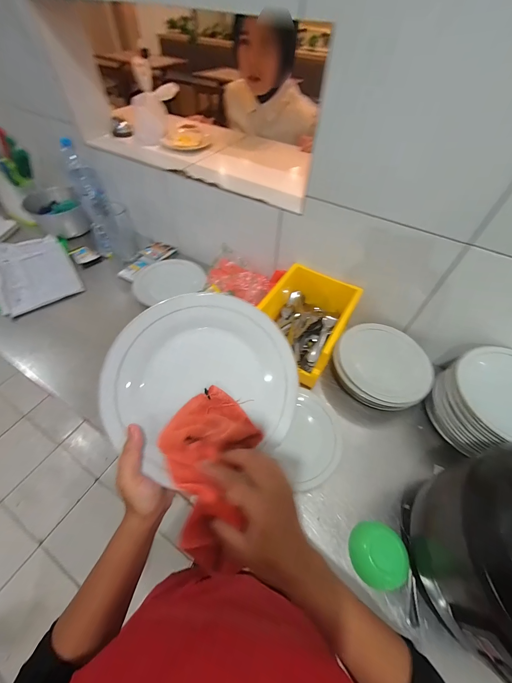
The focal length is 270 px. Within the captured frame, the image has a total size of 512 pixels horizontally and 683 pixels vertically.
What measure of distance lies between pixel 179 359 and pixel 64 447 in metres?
1.561

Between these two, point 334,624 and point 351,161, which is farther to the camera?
point 351,161

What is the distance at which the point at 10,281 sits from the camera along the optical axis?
2.902ft

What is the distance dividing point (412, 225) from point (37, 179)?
130.3cm

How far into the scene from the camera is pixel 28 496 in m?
1.348

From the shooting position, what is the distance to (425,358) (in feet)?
2.169

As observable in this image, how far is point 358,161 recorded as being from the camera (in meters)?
0.559

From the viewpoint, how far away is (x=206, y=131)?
93.0 centimetres

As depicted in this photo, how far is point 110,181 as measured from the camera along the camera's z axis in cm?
92.8

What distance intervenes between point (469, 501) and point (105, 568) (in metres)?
0.448

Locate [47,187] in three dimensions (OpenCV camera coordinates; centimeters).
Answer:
(-82.1, -60.5, 105.9)

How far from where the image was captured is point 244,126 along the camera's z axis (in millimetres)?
1103

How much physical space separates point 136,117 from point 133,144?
0.077 m

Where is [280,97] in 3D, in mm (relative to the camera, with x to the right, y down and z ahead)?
(84, -831, 917)

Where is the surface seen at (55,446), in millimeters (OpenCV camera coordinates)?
(-1076, 562, 1447)

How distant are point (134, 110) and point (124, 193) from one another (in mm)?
253

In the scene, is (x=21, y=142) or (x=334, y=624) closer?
(x=334, y=624)

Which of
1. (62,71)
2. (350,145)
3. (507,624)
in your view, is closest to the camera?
(507,624)

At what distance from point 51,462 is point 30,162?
4.563 ft

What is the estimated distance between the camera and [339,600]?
0.841ft

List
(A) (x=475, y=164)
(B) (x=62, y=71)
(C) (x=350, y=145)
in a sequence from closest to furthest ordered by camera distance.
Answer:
1. (A) (x=475, y=164)
2. (C) (x=350, y=145)
3. (B) (x=62, y=71)

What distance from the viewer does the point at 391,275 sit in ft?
2.073

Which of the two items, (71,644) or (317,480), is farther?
(317,480)
